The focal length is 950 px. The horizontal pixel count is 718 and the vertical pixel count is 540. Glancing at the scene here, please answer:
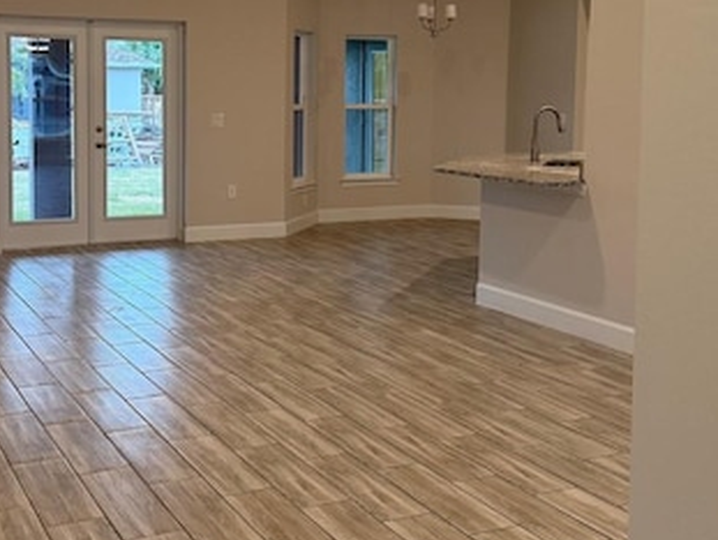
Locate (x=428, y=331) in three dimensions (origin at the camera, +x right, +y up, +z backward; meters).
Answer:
(0.38, -0.34, -5.48)

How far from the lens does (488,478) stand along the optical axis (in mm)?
3435

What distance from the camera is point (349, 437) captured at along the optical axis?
3.79 metres

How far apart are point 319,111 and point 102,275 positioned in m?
3.51

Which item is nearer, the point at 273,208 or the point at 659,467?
the point at 659,467

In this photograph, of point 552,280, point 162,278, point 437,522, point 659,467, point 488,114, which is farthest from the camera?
point 488,114

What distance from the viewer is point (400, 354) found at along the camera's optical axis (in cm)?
499

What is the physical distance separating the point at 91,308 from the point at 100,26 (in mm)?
3095

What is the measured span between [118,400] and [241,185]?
4.68 meters

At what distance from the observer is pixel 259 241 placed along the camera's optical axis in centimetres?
860

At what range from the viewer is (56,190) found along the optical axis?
314 inches

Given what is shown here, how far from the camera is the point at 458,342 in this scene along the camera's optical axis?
5229 millimetres

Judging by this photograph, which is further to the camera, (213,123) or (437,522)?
(213,123)

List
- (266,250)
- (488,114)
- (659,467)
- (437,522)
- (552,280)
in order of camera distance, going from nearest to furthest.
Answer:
(659,467) → (437,522) → (552,280) → (266,250) → (488,114)

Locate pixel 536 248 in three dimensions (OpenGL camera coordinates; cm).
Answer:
(101, 13, -555)

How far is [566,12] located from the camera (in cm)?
887

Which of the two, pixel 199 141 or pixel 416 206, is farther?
pixel 416 206

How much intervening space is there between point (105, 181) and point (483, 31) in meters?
4.23

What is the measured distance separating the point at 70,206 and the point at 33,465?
5014mm

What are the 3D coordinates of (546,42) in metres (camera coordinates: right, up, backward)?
(1.80, 2.19, -9.15)

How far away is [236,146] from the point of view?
846 centimetres

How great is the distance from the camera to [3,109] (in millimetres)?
7528

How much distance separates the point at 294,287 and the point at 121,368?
87.0 inches
